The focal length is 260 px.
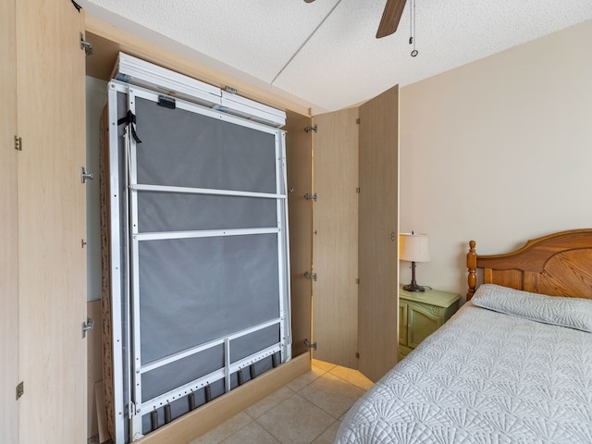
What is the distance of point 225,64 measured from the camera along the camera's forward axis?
2213mm

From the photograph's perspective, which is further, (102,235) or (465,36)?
(465,36)

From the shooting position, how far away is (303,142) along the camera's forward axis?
2.51 metres

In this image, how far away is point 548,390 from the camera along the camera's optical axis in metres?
0.99

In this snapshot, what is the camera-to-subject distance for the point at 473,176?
223 cm

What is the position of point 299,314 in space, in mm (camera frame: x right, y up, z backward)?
(32, -917, -2562)

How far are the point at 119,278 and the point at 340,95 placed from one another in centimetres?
260

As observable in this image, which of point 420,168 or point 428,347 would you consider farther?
point 420,168

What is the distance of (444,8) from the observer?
1.65 m

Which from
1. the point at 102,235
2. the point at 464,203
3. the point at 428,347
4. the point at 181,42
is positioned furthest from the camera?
the point at 464,203

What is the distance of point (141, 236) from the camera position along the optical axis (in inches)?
57.4

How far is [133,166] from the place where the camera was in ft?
4.72

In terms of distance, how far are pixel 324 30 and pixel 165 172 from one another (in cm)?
148

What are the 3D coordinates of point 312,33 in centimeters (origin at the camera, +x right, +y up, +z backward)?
(12, 136, -188)

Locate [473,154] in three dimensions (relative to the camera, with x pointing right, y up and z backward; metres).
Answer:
(1.52, 0.58, -2.23)

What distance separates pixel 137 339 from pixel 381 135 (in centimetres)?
210

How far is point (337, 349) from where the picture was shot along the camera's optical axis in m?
2.35

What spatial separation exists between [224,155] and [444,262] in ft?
6.96

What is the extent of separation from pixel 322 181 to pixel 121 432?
7.06 ft

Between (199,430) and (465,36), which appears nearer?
(199,430)

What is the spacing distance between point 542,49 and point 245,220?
256 centimetres

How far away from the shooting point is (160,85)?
1.51 m

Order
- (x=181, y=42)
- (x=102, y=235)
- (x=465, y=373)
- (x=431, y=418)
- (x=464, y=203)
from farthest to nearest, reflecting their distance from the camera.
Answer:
(x=464, y=203)
(x=181, y=42)
(x=102, y=235)
(x=465, y=373)
(x=431, y=418)
